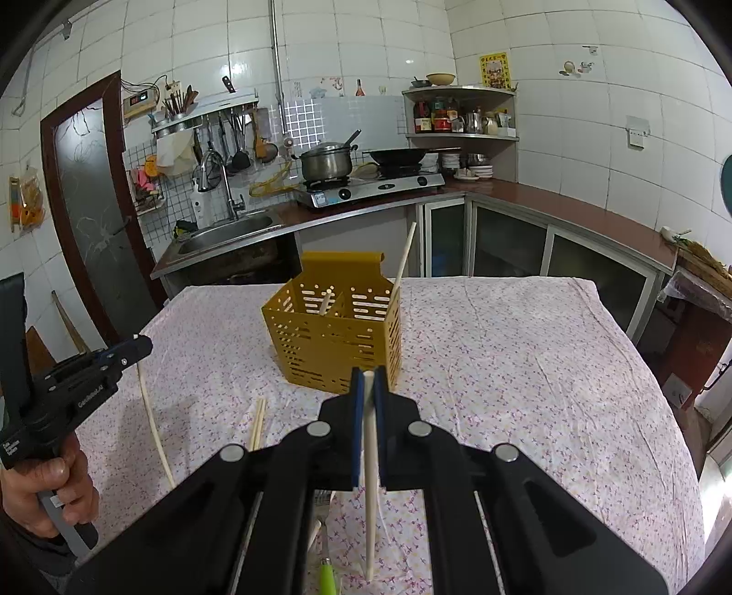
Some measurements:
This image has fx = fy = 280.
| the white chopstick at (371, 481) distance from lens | 11 centimetres |
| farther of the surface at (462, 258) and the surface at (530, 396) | the surface at (462, 258) |
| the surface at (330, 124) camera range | 142 centimetres |
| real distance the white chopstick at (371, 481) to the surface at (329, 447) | 5 centimetres |
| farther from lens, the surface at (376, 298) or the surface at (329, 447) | the surface at (376, 298) |
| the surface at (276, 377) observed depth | 39 centimetres |
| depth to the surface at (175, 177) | 117 centimetres |
